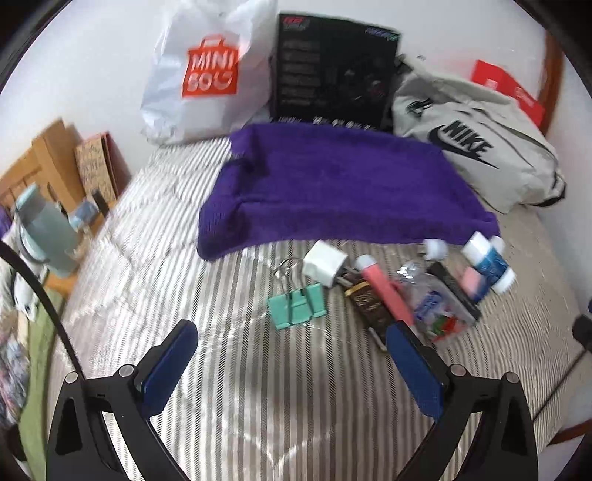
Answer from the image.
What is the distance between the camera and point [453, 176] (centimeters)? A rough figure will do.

28cm, roughly.

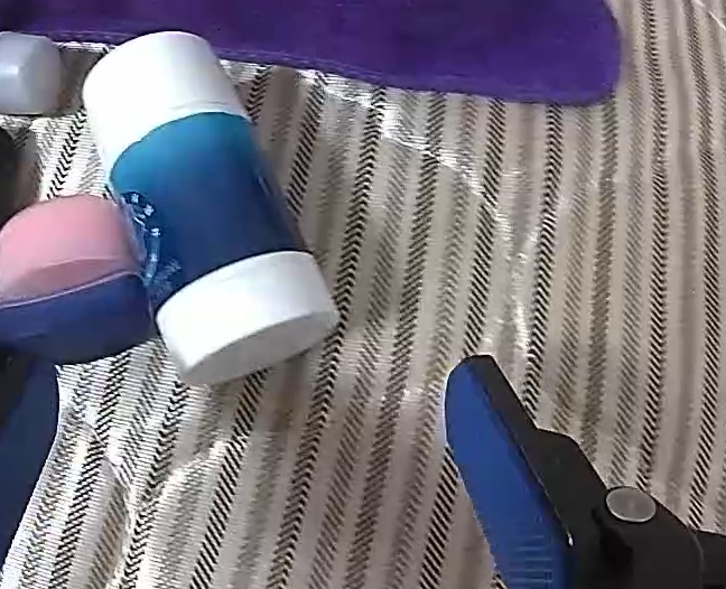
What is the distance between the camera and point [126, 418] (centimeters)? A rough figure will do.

15cm, roughly.

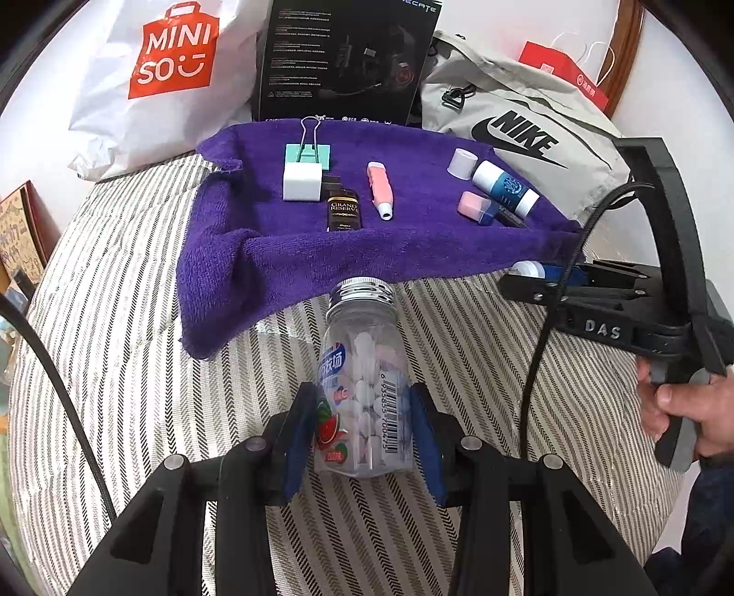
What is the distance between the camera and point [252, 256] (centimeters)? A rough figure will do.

12cm, roughly.

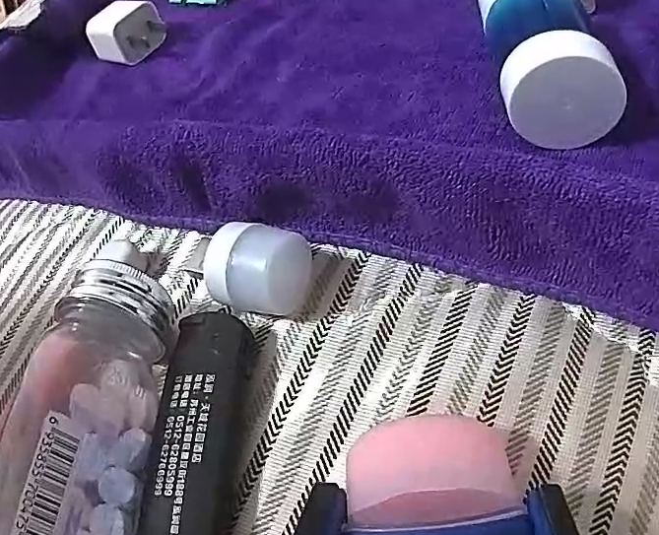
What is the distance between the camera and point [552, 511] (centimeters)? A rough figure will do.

9cm, roughly.

